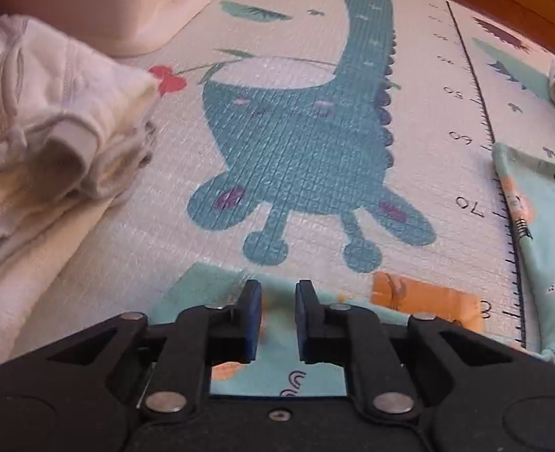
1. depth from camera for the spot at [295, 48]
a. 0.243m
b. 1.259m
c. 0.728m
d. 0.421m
d.
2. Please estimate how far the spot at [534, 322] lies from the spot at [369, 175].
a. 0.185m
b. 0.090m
a.
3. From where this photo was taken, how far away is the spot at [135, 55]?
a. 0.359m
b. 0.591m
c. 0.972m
a.
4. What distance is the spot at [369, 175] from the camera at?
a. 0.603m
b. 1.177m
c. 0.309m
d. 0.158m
c.
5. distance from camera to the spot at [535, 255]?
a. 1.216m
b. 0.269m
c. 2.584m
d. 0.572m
b.
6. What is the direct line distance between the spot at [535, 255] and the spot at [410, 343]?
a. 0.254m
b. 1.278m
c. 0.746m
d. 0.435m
a.
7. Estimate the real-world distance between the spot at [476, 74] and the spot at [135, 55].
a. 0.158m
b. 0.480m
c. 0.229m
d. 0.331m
b.
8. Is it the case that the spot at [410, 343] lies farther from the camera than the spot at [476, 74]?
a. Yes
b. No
b.
